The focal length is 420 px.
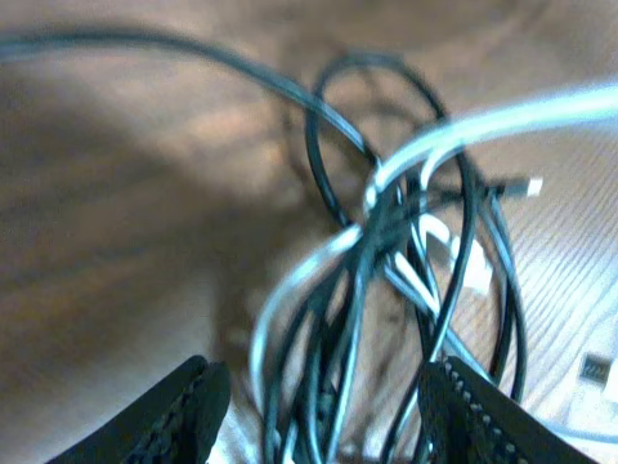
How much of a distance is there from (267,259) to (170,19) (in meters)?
0.09

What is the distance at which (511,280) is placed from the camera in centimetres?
20.3

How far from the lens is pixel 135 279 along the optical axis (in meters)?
0.12

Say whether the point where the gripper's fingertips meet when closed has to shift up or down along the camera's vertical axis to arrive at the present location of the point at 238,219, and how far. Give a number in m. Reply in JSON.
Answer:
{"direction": "up", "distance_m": 0.038}

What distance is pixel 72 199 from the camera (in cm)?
11.9

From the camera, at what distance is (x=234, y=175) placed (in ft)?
0.47

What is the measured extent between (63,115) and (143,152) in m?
0.02

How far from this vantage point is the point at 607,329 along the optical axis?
24.7cm

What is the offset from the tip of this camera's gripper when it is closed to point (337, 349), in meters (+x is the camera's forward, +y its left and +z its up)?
(0.035, -0.006, -0.003)

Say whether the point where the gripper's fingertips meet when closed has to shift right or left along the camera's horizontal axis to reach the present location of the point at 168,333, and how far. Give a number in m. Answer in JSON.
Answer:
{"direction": "left", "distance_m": 0.045}

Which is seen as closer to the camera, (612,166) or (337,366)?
(337,366)

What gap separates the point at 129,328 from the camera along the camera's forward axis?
4.81 inches

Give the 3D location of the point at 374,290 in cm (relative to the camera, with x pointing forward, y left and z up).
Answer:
(16.6, -2.6, -2.3)

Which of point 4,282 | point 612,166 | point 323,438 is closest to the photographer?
point 4,282

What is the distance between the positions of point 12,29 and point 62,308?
0.256 ft

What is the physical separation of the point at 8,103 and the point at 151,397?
0.09 metres

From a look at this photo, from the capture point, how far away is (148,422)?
66mm

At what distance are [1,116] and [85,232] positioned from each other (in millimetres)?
37

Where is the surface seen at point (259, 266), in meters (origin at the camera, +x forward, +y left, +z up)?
(0.144, 0.017, -0.012)

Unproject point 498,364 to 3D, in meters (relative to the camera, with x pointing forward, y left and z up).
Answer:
(0.195, -0.091, -0.063)

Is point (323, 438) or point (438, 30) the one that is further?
point (438, 30)

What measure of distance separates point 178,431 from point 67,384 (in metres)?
0.06

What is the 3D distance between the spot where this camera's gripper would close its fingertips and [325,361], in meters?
0.04

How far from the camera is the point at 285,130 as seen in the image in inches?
6.12

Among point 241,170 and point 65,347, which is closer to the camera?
point 65,347

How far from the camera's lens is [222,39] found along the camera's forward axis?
14.8 cm

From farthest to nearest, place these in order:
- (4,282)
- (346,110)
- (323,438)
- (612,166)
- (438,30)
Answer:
(612,166)
(438,30)
(346,110)
(323,438)
(4,282)
